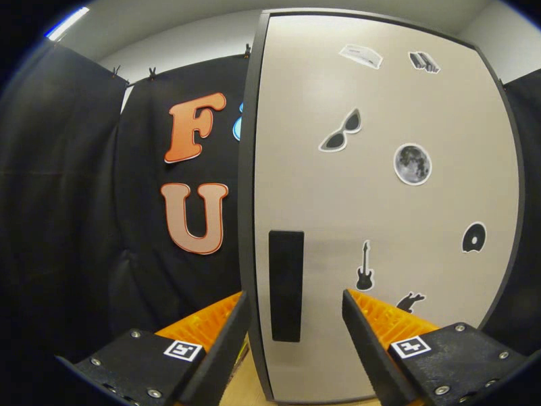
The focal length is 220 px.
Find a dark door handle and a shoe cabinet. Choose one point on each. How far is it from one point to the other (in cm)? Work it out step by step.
Dark door handle: at (286, 286), depth ≈ 20.6 cm
Shoe cabinet: at (387, 221), depth ≈ 20.4 cm
Offset across the image ≈ 12.4 cm
Depth offset = 20.6 - 20.4 = 0.2 cm
Total distance = sqrt(offset across the image^2 + depth offset^2) = sqrt(12.4^2 + 0.2^2) = 12.4 cm
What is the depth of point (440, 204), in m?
0.200
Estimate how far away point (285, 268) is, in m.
0.206
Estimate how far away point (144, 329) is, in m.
0.656
